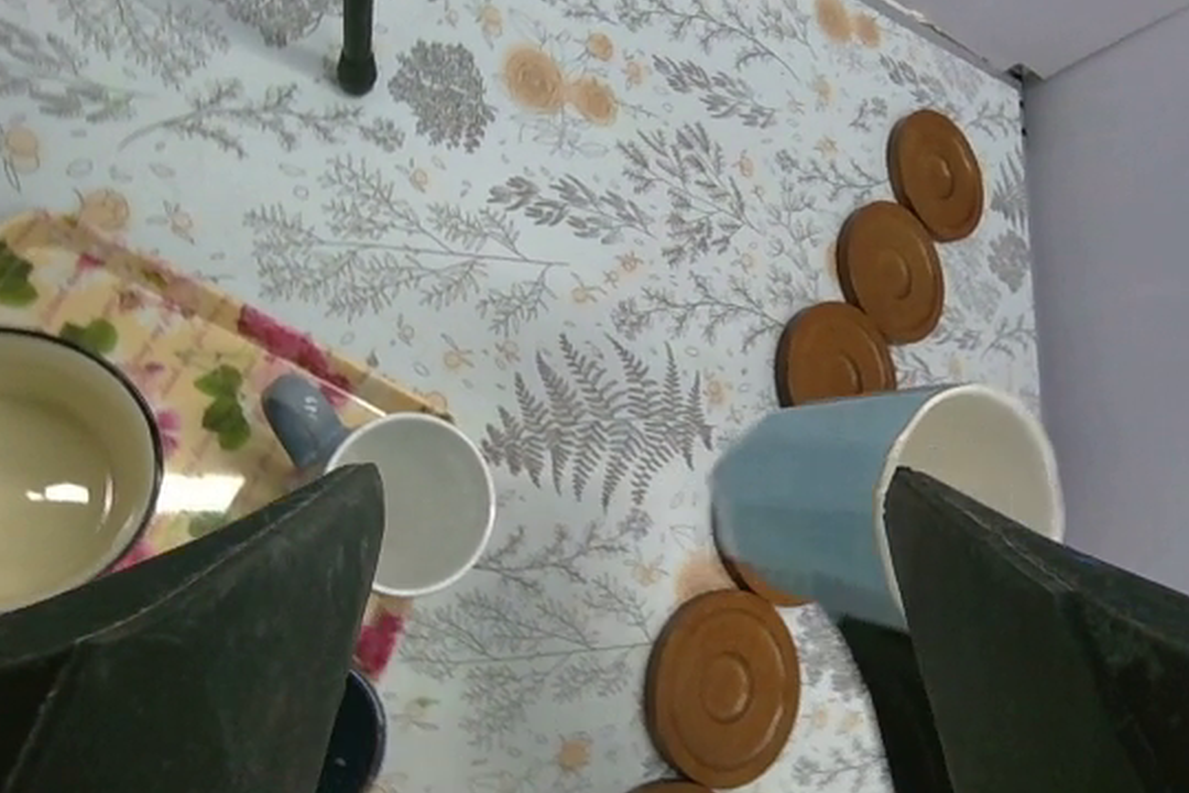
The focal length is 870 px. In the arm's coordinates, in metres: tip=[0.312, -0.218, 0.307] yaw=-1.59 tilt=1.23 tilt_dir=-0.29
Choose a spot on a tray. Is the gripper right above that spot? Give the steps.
Tray: at (199, 351)
Going straight down, the gripper lands at: (250, 563)
Offset right in the picture: about -0.032 m
Offset up in the picture: about 0.087 m
Picture right, in the arm's axes = (cos(yaw), sin(yaw)) = (cos(-1.59), sin(-1.59)) = (-0.019, -1.000)
Picture up, in the arm's axes = (-sin(yaw), cos(yaw)) = (1.000, -0.019)
Move = offset right * picture right + offset up * picture up = -0.032 * (-0.019, -1.000) + 0.087 * (1.000, -0.019) = (0.088, 0.030) m
New position = tip + move = (0.312, -0.218) + (0.088, 0.030) = (0.400, -0.188) m
Distance to move = sqrt(0.088^2 + 0.030^2) = 0.093 m
Lined up (within 0.02 m)? 0.093 >= 0.02, so no
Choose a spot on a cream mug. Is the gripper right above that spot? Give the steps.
Cream mug: at (56, 432)
Going straight down, the gripper lands at: (250, 563)
Offset right in the picture: about -0.078 m
Offset up in the picture: about 0.046 m
Picture right, in the arm's axes = (cos(yaw), sin(yaw)) = (cos(-1.59), sin(-1.59)) = (-0.019, -1.000)
Picture up, in the arm's axes = (-sin(yaw), cos(yaw)) = (1.000, -0.019)
Move = offset right * picture right + offset up * picture up = -0.078 * (-0.019, -1.000) + 0.046 * (1.000, -0.019) = (0.047, 0.077) m
New position = tip + move = (0.312, -0.218) + (0.047, 0.077) = (0.359, -0.141) m
Distance to move = sqrt(0.047^2 + 0.077^2) = 0.090 m
Lined up (within 0.02 m)? 0.090 >= 0.02, so no
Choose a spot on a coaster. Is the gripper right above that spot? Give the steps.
Coaster: at (721, 675)
Going straight down, the gripper lands at: (250, 563)
Offset right in the picture: about 0.259 m
Offset up in the picture: about -0.054 m
Picture right, in the arm's axes = (cos(yaw), sin(yaw)) = (cos(-1.59), sin(-1.59)) = (-0.019, -1.000)
Picture up, in the arm's axes = (-sin(yaw), cos(yaw)) = (1.000, -0.019)
Move = offset right * picture right + offset up * picture up = 0.259 * (-0.019, -1.000) + (-0.054) * (1.000, -0.019) = (-0.059, -0.258) m
New position = tip + move = (0.312, -0.218) + (-0.059, -0.258) = (0.253, -0.476) m
Distance to move = sqrt((-0.059)^2 + (-0.258)^2) = 0.265 m
Lined up (within 0.02 m)? 0.265 >= 0.02, so no
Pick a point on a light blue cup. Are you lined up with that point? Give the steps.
Light blue cup: at (800, 483)
Going straight down, the gripper lands at: (250, 563)
Offset right in the picture: about 0.131 m
Offset up in the picture: about 0.023 m
Picture right, in the arm's axes = (cos(yaw), sin(yaw)) = (cos(-1.59), sin(-1.59)) = (-0.019, -1.000)
Picture up, in the arm's axes = (-sin(yaw), cos(yaw)) = (1.000, -0.019)
Move = offset right * picture right + offset up * picture up = 0.131 * (-0.019, -1.000) + 0.023 * (1.000, -0.019) = (0.021, -0.131) m
New position = tip + move = (0.312, -0.218) + (0.021, -0.131) = (0.333, -0.349) m
Distance to move = sqrt(0.021^2 + (-0.131)^2) = 0.133 m
Lined up (within 0.02 m)? 0.133 >= 0.02, so no
